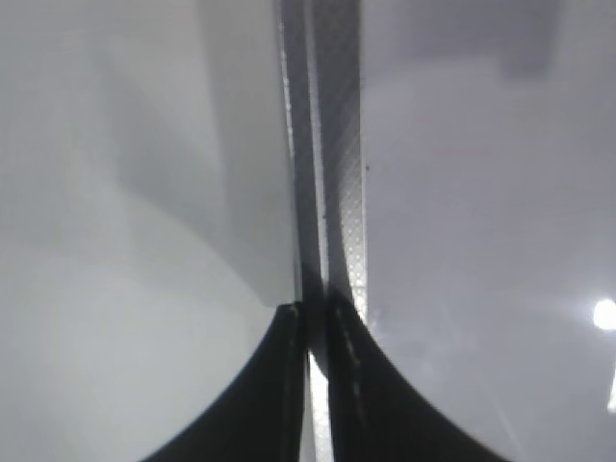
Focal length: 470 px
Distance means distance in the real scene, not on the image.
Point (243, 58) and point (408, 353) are 0.106 m apart.
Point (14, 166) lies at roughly 0.122 m from the camera.
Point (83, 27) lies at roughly 0.111 m from the camera.
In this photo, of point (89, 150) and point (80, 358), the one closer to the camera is point (89, 150).
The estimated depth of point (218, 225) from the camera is 0.134 m.
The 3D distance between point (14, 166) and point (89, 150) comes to 0.019 m.
